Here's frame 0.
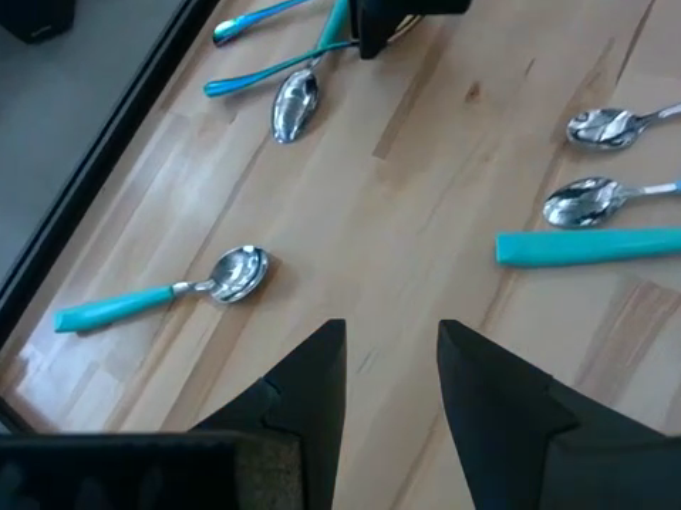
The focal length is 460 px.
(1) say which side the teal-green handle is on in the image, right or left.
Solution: right
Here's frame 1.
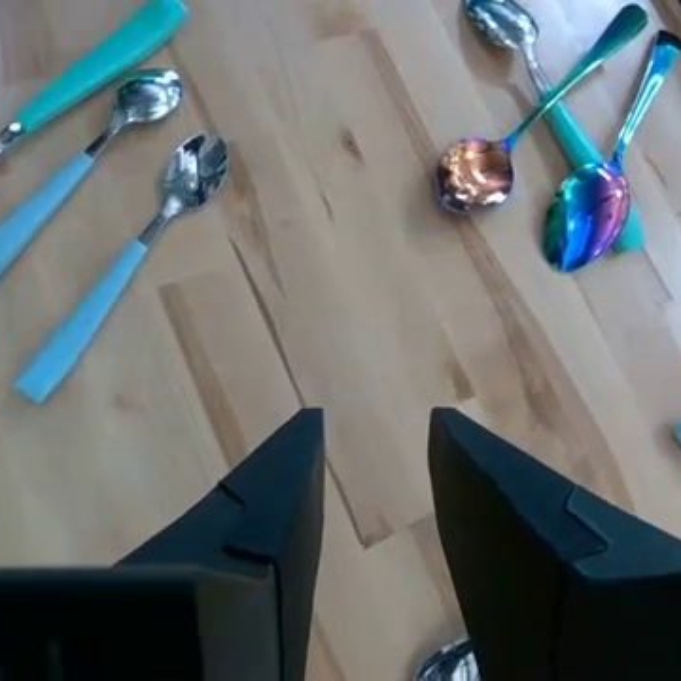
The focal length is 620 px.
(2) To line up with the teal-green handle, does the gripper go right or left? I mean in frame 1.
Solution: left
